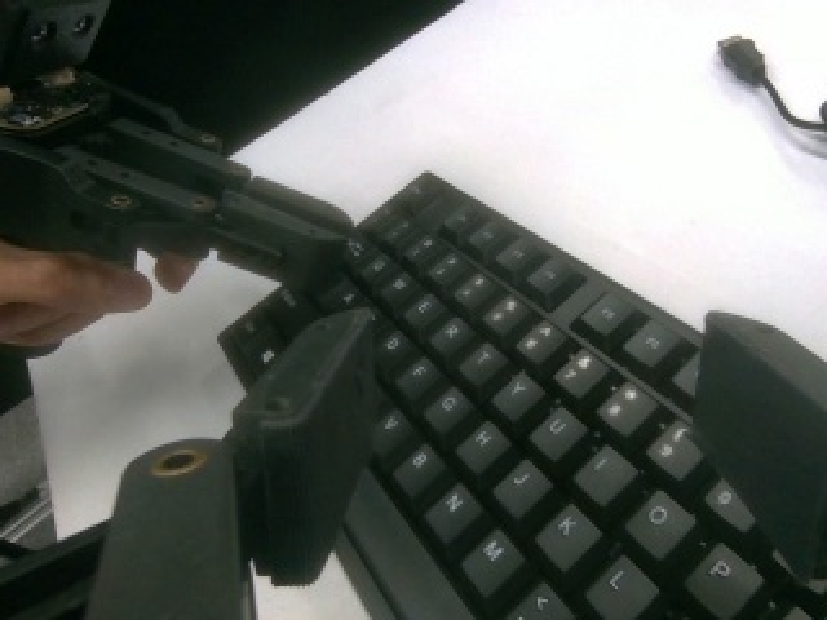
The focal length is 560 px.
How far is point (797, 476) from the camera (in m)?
0.07
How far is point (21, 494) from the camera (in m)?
1.14
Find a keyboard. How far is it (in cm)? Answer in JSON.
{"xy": [544, 510], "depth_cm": 15.4}
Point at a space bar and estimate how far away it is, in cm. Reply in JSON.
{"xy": [419, 595], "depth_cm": 15.3}
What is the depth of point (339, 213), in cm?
21.9
